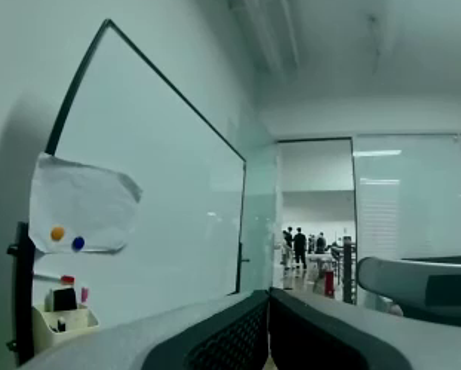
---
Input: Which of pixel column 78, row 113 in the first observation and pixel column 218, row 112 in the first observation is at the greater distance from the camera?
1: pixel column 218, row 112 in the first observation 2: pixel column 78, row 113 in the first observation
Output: 1
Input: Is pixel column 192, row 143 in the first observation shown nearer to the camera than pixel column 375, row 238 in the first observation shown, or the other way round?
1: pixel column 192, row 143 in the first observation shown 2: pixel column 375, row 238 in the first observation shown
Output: 1
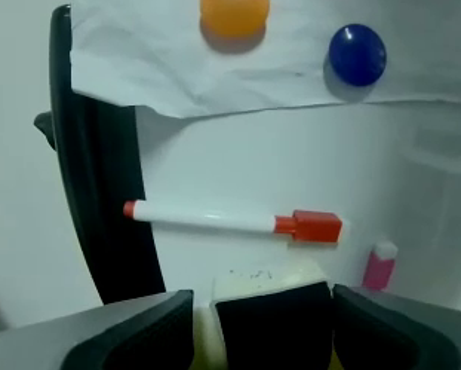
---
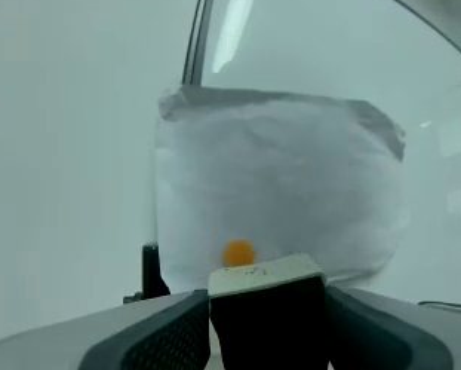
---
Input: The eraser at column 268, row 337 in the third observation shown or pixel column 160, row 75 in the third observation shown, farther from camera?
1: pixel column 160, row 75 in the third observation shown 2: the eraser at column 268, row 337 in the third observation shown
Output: 1
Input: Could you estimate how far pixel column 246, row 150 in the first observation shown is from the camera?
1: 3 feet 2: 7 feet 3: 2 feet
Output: 2
